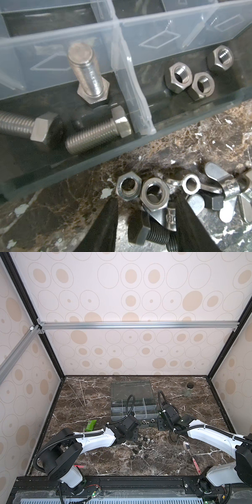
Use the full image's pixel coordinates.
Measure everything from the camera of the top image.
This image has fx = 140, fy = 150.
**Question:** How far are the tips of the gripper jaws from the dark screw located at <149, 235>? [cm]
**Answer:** 3.9 cm

